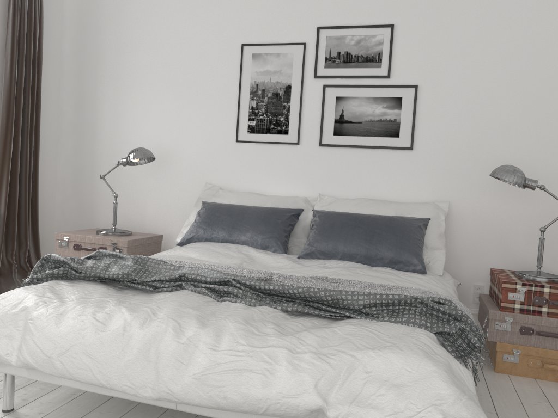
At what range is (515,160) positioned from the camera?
3.46 meters

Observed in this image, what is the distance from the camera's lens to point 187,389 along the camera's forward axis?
1.60 m

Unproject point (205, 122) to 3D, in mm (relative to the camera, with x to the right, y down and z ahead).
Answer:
(-630, -737, 4125)

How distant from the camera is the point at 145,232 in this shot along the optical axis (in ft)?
14.2

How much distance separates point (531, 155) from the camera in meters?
3.43

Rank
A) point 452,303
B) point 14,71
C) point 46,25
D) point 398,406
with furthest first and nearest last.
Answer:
point 46,25, point 14,71, point 452,303, point 398,406

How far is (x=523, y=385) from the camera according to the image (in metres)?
2.71

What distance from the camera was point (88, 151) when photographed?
14.7ft

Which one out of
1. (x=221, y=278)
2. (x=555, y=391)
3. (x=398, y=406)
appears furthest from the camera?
(x=555, y=391)

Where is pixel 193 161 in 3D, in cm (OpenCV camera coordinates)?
(-74, -41, 417)

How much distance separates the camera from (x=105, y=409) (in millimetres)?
2124

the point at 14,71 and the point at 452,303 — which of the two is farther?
the point at 14,71

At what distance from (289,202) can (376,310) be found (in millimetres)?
1882

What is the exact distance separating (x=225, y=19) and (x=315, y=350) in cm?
324

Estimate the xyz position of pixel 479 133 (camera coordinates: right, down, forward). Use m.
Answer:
(1.46, -0.55, 3.52)

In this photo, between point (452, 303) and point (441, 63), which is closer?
point (452, 303)

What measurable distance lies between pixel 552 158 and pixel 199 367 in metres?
2.95

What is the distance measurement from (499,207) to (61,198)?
3.81 m

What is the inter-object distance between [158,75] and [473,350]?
3.49m

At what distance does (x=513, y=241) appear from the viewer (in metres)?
3.48

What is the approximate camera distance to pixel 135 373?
167 cm

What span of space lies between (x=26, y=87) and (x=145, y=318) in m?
3.08

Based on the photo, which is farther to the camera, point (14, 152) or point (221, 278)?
point (14, 152)
